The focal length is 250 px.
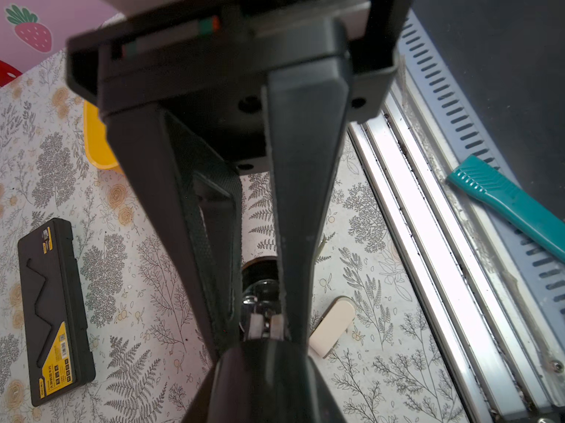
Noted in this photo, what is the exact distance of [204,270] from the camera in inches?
2.95

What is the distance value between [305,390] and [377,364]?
0.838 ft

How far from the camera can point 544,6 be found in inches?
12.92

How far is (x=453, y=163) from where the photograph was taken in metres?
0.304

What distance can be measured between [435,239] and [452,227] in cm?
2.2

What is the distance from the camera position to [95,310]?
0.351m

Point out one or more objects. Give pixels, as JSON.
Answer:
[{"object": "stapler", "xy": [262, 296]}]

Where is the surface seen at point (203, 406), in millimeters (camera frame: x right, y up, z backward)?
(-21, -49, -62)

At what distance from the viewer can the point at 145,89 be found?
6.6 cm

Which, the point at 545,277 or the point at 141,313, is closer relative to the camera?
the point at 545,277

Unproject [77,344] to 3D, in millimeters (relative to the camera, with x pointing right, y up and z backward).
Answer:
(-292, -177, -323)

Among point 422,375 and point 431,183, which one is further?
point 431,183

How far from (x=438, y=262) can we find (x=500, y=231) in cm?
6.8

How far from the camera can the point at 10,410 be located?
1.112 feet

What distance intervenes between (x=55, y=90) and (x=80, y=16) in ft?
0.566

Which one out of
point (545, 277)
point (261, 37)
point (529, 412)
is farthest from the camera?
point (545, 277)

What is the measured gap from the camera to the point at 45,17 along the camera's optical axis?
51.9 cm

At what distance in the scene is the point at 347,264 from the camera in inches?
11.80
